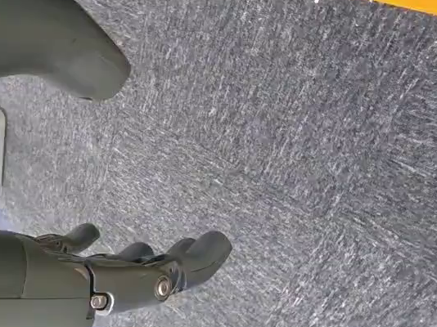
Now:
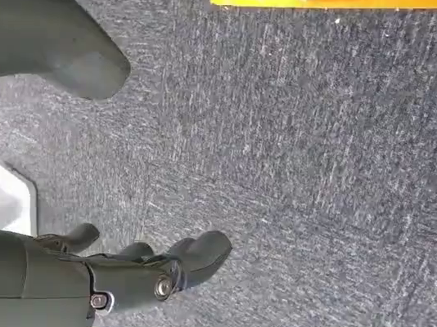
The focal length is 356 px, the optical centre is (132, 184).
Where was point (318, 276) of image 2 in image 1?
[254, 237]
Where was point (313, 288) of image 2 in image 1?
[248, 246]
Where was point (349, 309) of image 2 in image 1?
[273, 267]
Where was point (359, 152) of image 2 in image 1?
[310, 132]
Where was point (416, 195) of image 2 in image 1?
[347, 178]
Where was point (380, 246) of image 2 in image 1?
[310, 218]
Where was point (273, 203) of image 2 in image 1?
[228, 167]
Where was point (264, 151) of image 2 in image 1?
[228, 117]
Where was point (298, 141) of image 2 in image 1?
[259, 112]
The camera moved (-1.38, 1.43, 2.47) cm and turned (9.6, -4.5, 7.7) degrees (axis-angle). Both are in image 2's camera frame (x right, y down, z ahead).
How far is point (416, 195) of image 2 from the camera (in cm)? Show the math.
Same point in image 1: (347, 178)
Lens distortion: small
Corrected for the turn = (347, 178) rotated by (-9.6, 4.5, -7.7) degrees = (389, 207)
Disparity in x = 389 − 416 = -27 px
Pixels from centre = 389 − 132 = 257 px
Depth = (focal length × move right − pixels from centre × move ahead) ÷ disparity = (356 × (-1.38) − 257 × 2.47) ÷ (-27) = (-491.28 − 634.79) ÷ (-27) = -1126.07 ÷ (-27) = 41.7 cm
